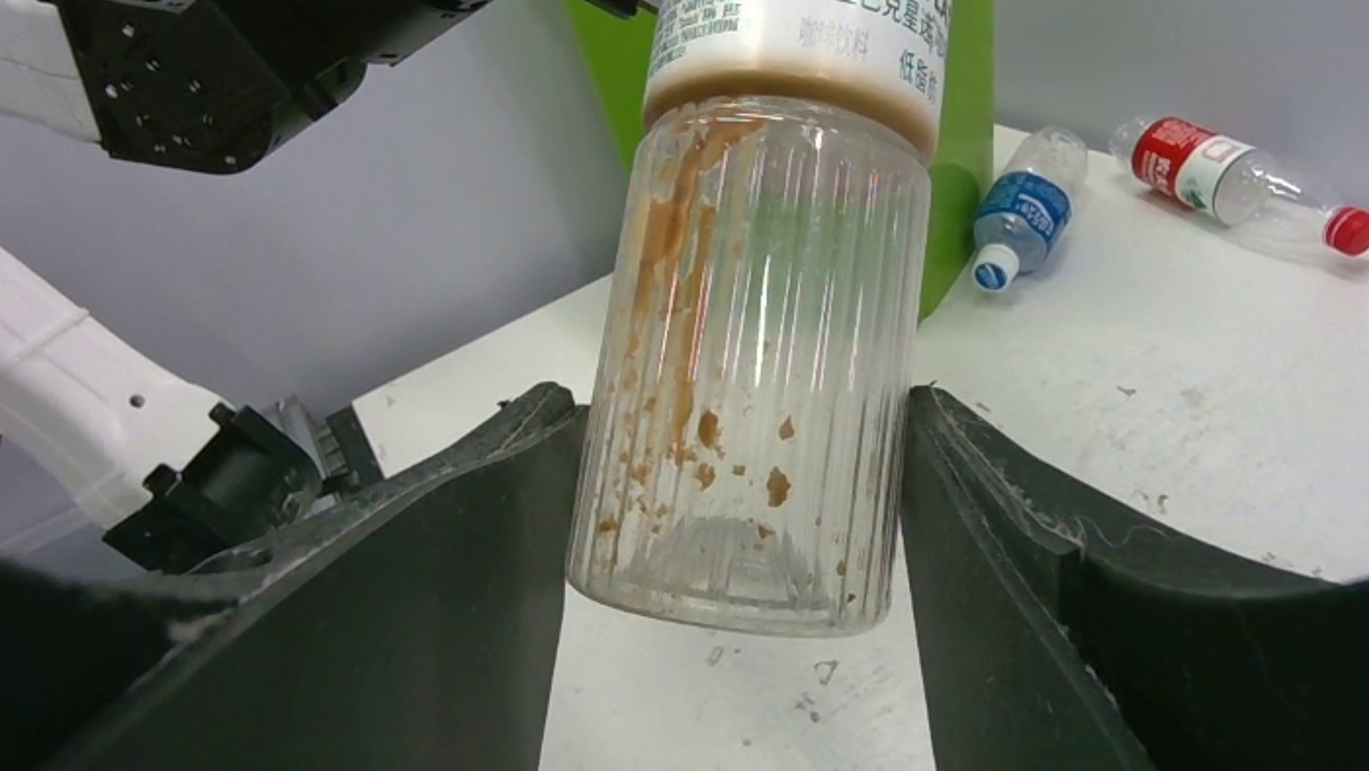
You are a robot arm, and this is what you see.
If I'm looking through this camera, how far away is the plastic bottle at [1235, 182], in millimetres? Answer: I'd estimate 654 millimetres.
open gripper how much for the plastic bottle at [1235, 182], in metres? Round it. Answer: I'd say 0.06 metres.
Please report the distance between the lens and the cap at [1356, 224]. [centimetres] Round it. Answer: Approximately 59 centimetres.
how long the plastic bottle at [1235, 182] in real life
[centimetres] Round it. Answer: My estimate is 21 centimetres.
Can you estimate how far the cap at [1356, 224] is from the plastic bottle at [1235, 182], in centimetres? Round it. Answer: ~9 centimetres
